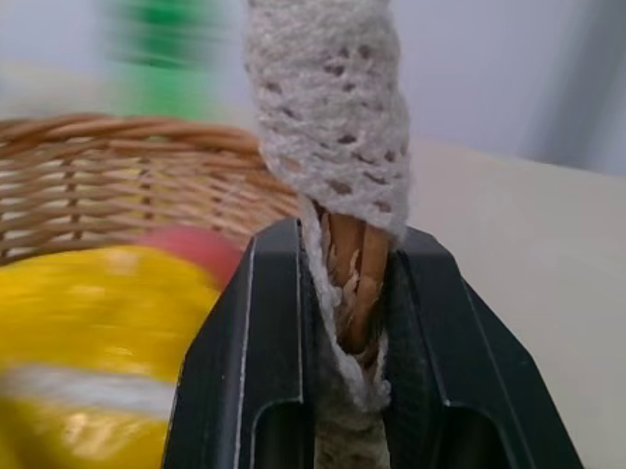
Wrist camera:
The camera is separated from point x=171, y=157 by 24.9cm.
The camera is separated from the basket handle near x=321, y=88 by 6.7cm.
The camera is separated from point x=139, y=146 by 23.5cm.
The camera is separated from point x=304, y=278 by 6.8cm.
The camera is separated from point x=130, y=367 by 14.8cm.
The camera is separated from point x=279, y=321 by 6.2cm.
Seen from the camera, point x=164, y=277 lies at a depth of 17.1cm.
